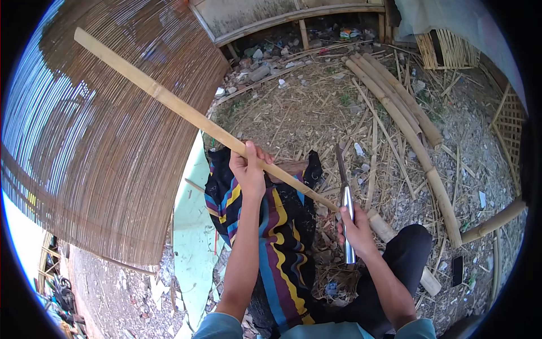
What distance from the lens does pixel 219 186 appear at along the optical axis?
1113 millimetres

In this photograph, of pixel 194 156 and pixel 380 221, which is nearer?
pixel 380 221

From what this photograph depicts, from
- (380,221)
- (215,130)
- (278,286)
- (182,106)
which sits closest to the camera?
(182,106)

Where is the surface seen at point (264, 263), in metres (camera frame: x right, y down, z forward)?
(-0.008, 0.240, 0.363)

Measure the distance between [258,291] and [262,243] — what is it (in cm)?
13.1

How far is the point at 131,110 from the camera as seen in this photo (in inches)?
31.93

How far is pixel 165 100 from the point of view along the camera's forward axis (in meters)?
0.225

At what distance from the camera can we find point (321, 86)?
1.258 m

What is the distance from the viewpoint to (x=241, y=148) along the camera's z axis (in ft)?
1.086

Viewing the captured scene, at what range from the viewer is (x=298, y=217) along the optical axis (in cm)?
79.9

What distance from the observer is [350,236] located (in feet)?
0.954

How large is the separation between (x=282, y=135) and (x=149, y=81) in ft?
3.325

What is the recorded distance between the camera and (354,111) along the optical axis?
1046 millimetres

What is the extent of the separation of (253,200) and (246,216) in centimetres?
3.6

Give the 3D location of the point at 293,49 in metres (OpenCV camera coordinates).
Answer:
(0.315, -1.389, 1.801)

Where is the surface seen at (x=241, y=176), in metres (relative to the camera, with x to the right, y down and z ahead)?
(-0.050, 0.027, 0.333)

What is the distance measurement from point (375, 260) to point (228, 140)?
0.375 meters

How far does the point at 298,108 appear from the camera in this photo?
1.224m

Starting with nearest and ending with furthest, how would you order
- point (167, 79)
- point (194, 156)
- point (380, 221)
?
point (380, 221)
point (167, 79)
point (194, 156)

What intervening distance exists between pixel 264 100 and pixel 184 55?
0.799 m

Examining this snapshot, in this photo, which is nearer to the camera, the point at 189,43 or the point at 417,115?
the point at 417,115

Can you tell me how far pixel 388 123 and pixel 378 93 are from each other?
0.236 m

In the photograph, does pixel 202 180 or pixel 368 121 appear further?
pixel 202 180
